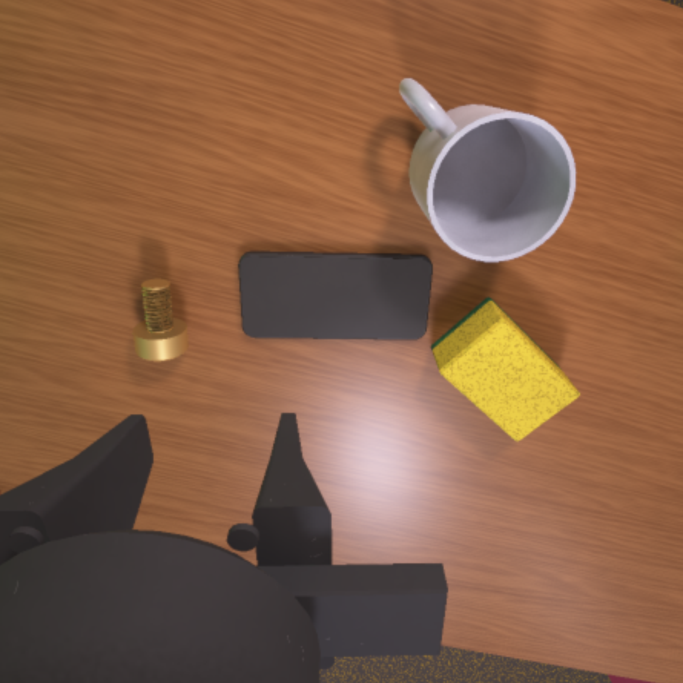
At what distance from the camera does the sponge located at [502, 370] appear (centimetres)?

38.2 cm

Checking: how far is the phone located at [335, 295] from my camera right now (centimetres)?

38.7 cm

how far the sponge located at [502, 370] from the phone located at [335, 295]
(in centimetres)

13.5 cm

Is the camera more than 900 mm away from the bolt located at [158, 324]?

no

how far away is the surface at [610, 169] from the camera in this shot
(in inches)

14.0 in

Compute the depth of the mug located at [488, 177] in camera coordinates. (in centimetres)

35.2 cm

